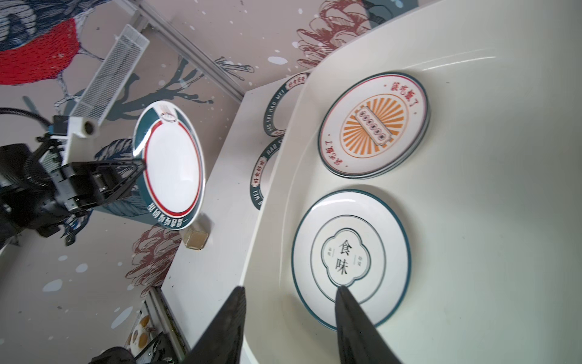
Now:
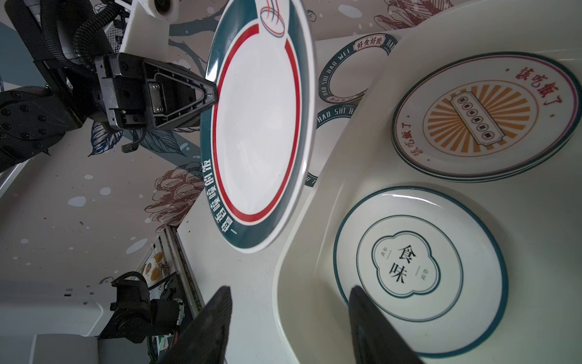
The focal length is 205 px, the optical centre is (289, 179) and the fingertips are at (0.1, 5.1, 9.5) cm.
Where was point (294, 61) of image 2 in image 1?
[187, 130]
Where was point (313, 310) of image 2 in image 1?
[281, 323]
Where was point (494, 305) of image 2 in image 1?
[404, 271]
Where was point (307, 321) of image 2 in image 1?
[274, 334]
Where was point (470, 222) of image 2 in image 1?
[381, 208]
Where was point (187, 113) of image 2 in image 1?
[126, 183]
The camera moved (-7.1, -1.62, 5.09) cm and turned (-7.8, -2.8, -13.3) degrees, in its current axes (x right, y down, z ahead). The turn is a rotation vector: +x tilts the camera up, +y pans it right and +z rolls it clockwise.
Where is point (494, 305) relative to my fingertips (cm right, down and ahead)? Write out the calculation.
In image 1: (404, 271)
Lens distortion: small
With the camera's turn undone = (404, 271) rotated by (7.8, 2.8, 13.3) degrees = (390, 265)
Disparity in x = 390 - 494 = -104 px
Pixels from centre = 390 - 289 = 101 px
Depth = (focal length · move right - pixels from centre · move ahead) / disparity = (205 · (-7.1) - 101 · 5.09) / (-104) = (-1455.5 - 514.09) / (-104) = -1969.59 / (-104) = 18.9 cm
Right of the camera ≈ 19.0 cm
Down from the camera ≈ 10.9 cm
From the fingertips = (right, down, depth) - fingertips = (19.0, 10.9, 18.9) - (0.1, 5.1, 9.5) = (18.9, 5.8, 9.4) cm
Between the fingers? no
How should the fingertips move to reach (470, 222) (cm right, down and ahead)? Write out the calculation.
In image 1: (381, 208)
Lens distortion: small
With the camera's turn undone = (381, 208) rotated by (7.8, 2.8, 13.3) degrees = (385, 202)
Disparity in x = 385 - 470 = -85 px
Pixels from centre = 385 - 289 = 96 px
Depth = (focal length · move right - pixels from centre · move ahead) / disparity = (205 · (-7.1) - 96 · 5.09) / (-85) = (-1455.5 - 488.64) / (-85) = -1944.14 / (-85) = 22.9 cm
Right of the camera ≈ 20.4 cm
Down from the camera ≈ 4.4 cm
From the fingertips = (right, down, depth) - fingertips = (20.4, 4.4, 22.9) - (0.1, 5.1, 9.5) = (20.3, -0.7, 13.4) cm
Between the fingers? no
